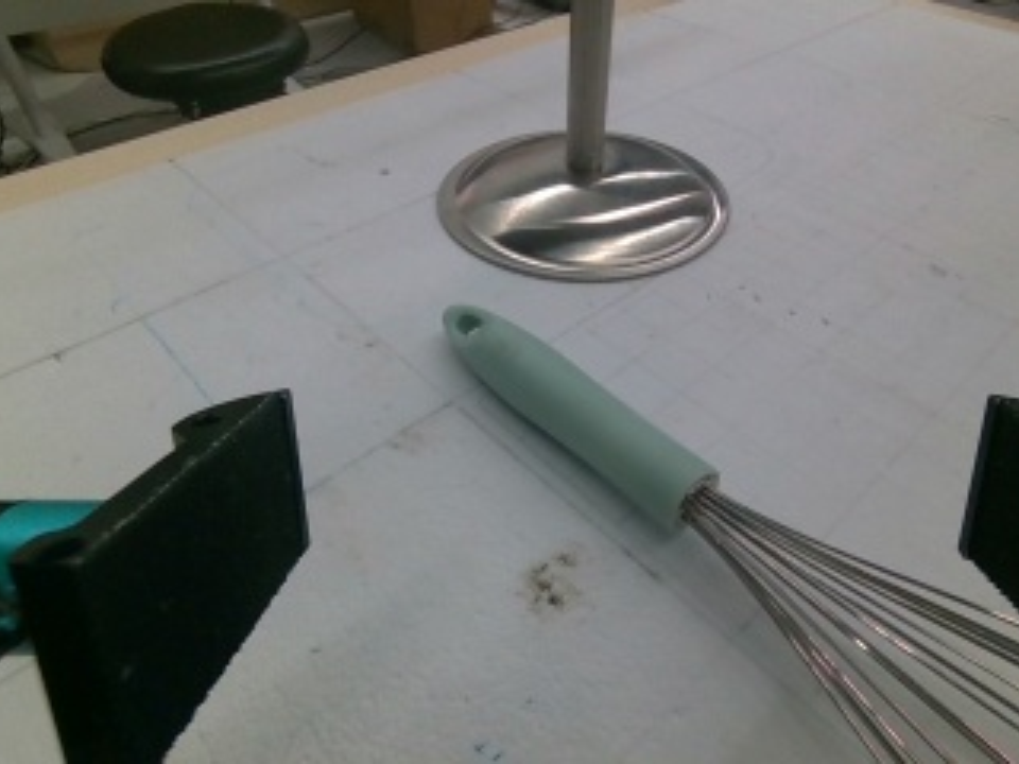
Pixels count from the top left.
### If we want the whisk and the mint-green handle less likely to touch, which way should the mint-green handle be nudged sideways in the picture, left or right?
left

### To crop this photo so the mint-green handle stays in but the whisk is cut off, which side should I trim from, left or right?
right

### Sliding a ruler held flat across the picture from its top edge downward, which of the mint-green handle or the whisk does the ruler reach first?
the mint-green handle

